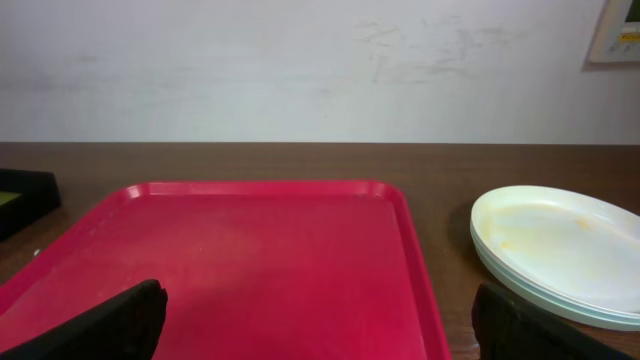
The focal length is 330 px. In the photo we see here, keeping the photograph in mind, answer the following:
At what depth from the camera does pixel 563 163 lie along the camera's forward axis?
51.8cm

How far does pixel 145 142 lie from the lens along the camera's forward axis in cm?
68.4

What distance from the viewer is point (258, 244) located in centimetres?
37.5

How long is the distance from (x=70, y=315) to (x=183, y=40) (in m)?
0.46

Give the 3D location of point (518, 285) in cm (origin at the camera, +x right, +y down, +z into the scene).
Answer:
(17.4, 9.2, 27.7)

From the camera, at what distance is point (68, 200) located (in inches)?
19.26

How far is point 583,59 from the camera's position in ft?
1.67

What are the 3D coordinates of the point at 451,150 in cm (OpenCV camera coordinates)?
(24.0, -5.0, 57.9)

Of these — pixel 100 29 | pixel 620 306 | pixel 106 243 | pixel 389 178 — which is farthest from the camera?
pixel 100 29

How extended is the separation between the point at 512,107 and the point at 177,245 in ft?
1.88

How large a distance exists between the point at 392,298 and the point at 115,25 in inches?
25.19

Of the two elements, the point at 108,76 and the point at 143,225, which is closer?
the point at 143,225

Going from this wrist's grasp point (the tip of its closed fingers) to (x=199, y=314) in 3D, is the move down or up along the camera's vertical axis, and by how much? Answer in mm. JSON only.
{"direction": "down", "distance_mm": 89}

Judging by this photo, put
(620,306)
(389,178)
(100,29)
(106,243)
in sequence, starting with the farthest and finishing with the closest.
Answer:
1. (100,29)
2. (389,178)
3. (106,243)
4. (620,306)

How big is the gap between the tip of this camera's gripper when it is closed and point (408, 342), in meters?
0.21

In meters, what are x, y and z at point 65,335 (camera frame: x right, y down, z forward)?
(-0.048, 0.030, 0.062)

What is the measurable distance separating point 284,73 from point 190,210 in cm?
29.3

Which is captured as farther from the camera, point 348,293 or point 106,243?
point 106,243

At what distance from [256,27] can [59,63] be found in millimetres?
406

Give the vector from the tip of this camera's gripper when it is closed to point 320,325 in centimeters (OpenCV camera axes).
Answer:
(0.3, 9.1, 18.3)

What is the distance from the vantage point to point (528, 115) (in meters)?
0.56

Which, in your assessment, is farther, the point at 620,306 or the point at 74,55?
the point at 74,55

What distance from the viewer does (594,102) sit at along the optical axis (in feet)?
1.76

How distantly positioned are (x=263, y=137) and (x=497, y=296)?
59.6 cm

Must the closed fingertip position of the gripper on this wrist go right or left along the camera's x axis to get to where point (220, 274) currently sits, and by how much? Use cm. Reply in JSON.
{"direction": "left", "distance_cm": 10.0}

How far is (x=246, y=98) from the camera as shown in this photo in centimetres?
61.1

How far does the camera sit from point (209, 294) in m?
0.31
